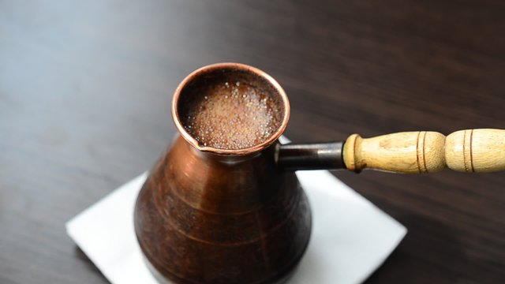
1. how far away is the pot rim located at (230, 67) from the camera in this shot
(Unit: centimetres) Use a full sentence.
The camera sees the pot rim located at (230, 67) at a depth of 63.3 centimetres.
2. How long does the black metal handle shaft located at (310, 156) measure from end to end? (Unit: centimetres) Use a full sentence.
The span of the black metal handle shaft located at (310, 156) along its longest direction is 3.5 centimetres.
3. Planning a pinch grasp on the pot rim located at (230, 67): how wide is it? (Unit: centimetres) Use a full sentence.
Side to side, the width of the pot rim located at (230, 67) is about 6.4 centimetres.
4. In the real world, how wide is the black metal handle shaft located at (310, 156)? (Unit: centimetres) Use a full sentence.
The black metal handle shaft located at (310, 156) measures 1.4 centimetres across.
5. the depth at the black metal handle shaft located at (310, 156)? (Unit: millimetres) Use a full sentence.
In camera coordinates, the black metal handle shaft located at (310, 156) has a depth of 618 millimetres.
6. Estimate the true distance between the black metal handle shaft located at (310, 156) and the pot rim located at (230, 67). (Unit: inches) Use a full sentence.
The actual distance between the black metal handle shaft located at (310, 156) and the pot rim located at (230, 67) is close to 2.7 inches.
